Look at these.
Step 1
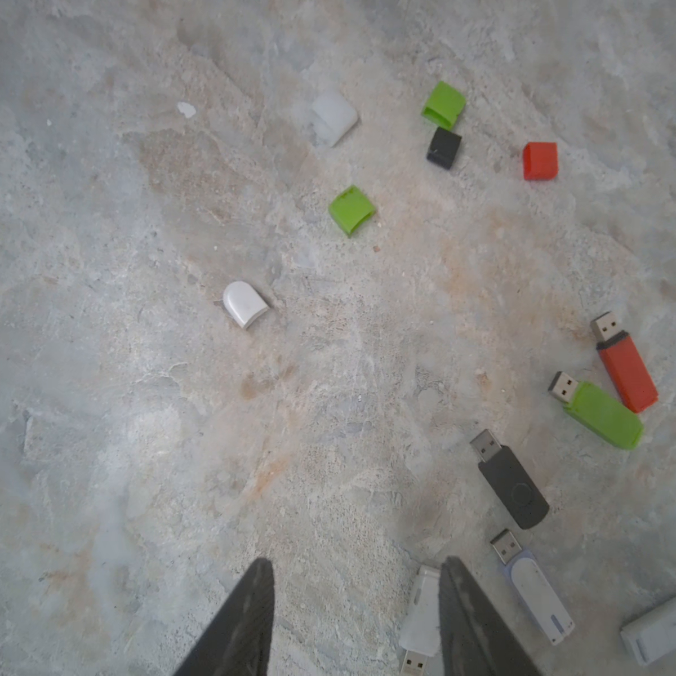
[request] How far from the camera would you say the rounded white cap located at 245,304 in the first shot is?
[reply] 19.7 cm.
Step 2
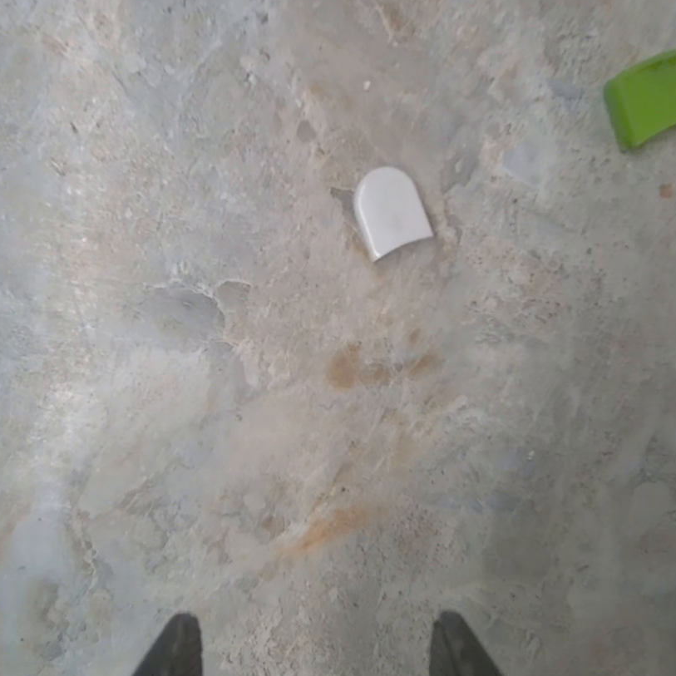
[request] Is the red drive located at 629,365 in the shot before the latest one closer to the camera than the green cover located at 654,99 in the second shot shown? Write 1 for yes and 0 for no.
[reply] 0
